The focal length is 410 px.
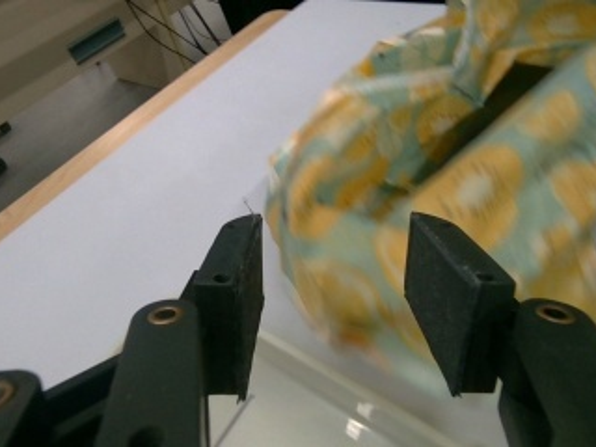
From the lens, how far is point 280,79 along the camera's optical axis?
1.504 feet

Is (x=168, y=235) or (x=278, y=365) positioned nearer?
(x=278, y=365)

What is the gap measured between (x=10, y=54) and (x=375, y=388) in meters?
1.46

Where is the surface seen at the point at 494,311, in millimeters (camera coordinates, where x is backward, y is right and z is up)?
(-73, 35, -16)

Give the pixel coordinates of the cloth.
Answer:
[475,176]

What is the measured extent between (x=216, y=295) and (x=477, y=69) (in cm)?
22.6

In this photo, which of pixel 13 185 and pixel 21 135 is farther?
pixel 21 135

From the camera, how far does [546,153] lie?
18.5 centimetres

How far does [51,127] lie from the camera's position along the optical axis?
1812 mm

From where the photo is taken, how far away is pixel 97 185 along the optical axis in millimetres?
397

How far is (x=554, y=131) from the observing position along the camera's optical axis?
0.619ft

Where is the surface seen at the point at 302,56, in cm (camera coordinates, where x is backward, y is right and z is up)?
(-48.2, 0.5, 19.9)

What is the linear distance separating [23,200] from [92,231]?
15.4cm

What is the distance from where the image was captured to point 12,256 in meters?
0.35

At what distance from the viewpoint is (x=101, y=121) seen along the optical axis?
175.0 centimetres

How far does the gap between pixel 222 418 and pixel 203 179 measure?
0.21 meters

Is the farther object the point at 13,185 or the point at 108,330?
the point at 13,185

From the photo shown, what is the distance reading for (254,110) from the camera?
1.395ft
